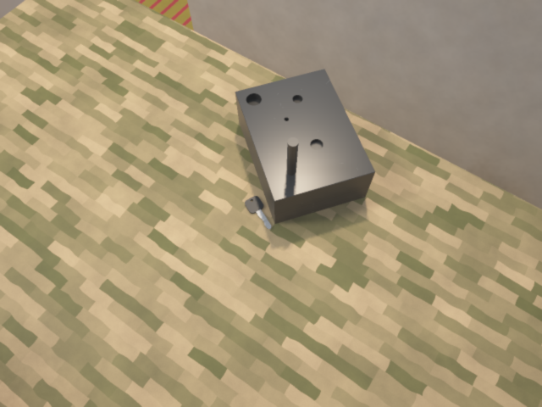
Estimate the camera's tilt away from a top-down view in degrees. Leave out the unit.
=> 26
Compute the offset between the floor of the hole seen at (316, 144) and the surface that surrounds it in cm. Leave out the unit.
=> 0.6
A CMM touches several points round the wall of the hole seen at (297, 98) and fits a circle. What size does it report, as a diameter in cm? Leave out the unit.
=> 1.4
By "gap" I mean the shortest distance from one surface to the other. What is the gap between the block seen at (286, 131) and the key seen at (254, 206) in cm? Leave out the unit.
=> 0.5
